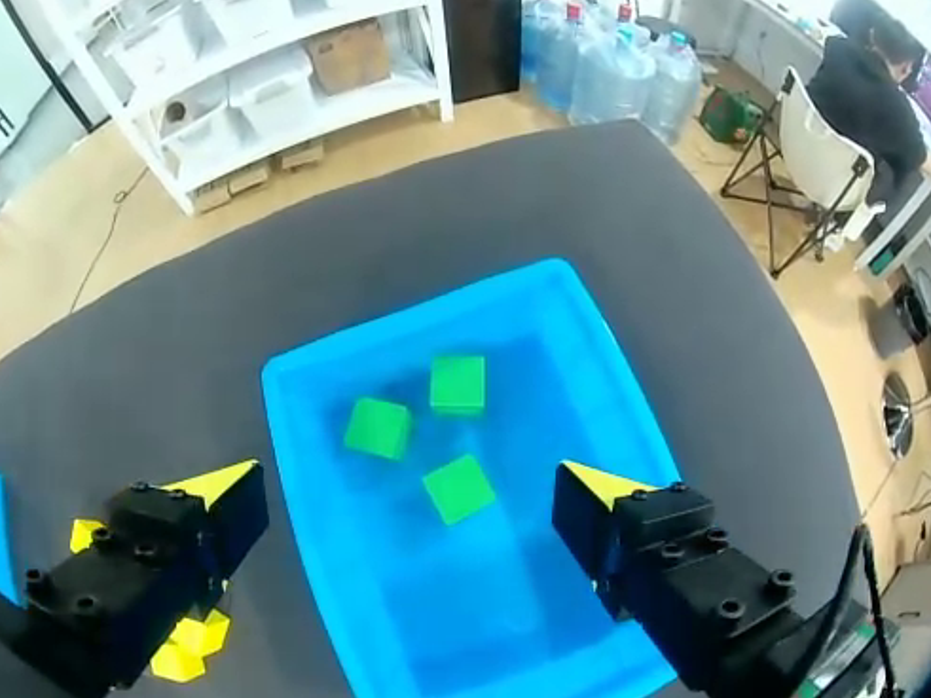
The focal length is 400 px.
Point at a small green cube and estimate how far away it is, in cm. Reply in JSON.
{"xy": [380, 425], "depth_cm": 21.4}
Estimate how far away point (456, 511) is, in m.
0.188
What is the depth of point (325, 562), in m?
0.155
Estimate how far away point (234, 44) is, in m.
0.914
